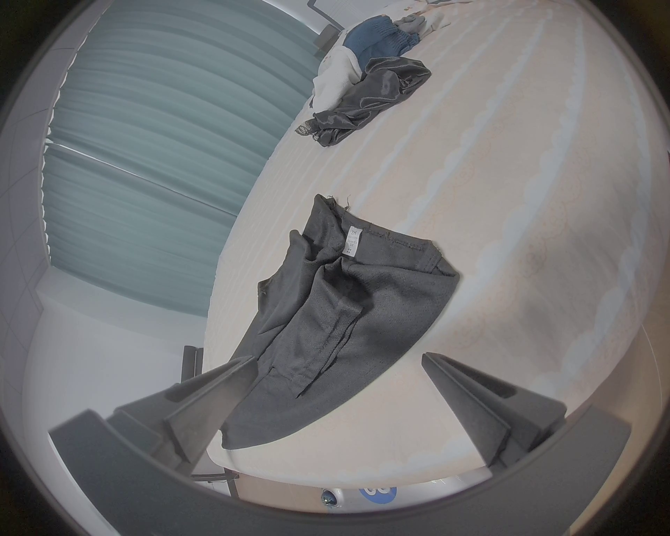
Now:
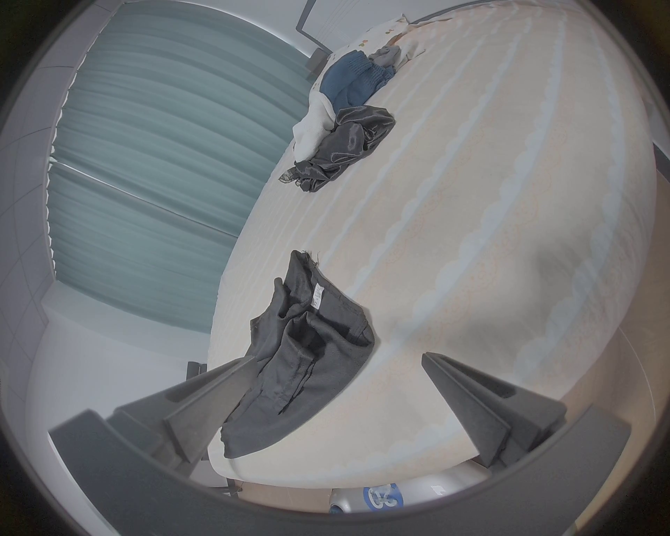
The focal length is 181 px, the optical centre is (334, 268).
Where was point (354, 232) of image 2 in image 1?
[399, 165]
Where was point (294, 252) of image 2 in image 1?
[319, 196]
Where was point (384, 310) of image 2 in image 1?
[461, 236]
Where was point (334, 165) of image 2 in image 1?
[363, 111]
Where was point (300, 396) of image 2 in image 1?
[332, 370]
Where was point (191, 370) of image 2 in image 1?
[187, 355]
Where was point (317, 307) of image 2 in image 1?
[352, 254]
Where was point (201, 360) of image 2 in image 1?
[197, 345]
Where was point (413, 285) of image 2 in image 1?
[496, 203]
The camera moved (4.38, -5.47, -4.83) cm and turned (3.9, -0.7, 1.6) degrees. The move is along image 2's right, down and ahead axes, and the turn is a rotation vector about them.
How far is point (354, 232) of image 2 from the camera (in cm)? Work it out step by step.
In image 1: (399, 165)
Lens distortion: too large to triangulate
Depth: about 22.8 cm
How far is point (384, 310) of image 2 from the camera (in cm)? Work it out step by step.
In image 1: (461, 236)
Lens distortion: too large to triangulate
Depth: about 15.8 cm
